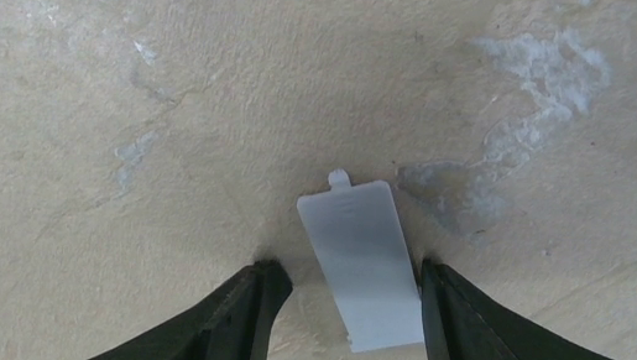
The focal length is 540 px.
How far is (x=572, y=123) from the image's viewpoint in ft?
0.393

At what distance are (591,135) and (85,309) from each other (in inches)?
5.94

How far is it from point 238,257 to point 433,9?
85mm

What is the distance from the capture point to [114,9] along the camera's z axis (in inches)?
4.42

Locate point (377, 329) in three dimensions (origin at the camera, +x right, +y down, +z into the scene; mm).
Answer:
(18, 45, 163)

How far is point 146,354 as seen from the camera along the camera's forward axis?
8.1cm

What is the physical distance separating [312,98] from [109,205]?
63 millimetres

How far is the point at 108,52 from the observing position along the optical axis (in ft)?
0.387

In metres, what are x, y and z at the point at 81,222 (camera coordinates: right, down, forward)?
(-0.063, 0.011, 0.147)

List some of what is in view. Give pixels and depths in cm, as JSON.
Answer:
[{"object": "small flat white cover strip", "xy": [361, 259], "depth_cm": 14.7}]

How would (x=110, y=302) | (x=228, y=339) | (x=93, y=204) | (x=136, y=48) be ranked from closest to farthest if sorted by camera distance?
(x=228, y=339), (x=136, y=48), (x=93, y=204), (x=110, y=302)

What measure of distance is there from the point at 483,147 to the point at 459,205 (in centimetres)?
1.8

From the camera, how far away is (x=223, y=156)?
0.432 feet

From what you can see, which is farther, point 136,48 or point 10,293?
point 10,293

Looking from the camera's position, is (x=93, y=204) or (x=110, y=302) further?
(x=110, y=302)

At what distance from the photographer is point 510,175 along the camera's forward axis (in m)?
0.129

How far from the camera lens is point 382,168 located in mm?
131

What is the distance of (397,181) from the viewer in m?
0.133
